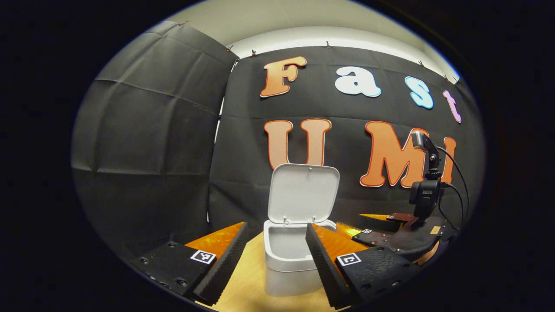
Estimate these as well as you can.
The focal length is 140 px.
The camera is separated from point (x=201, y=113) by seventy-one centimetres.
From the lens, point (x=243, y=105) is about eighty-two centimetres away.
Point (x=383, y=90) has a depth from the camera of forty-nine centimetres.
Point (x=236, y=239) lies at roughly ten centimetres from the camera.
The estimated depth of point (x=280, y=169) from the camera is thirty-nine centimetres.
The distance between the camera and point (x=211, y=157) comes out to eighty-three centimetres.
The depth of point (x=313, y=124) is sixty-five centimetres.
